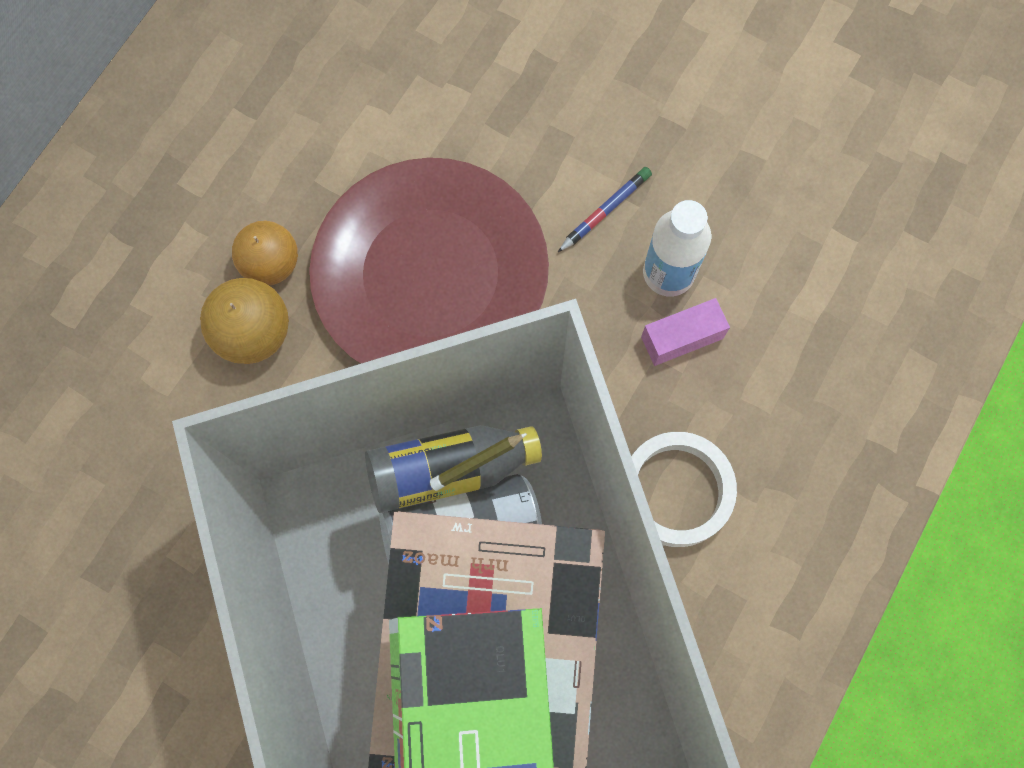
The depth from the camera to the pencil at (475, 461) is 0.790 m.
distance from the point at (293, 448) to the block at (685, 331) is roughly 0.360 m
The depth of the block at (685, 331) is 0.951 m.
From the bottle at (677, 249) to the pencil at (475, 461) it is 0.266 m.
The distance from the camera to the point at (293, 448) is 0.887 m.
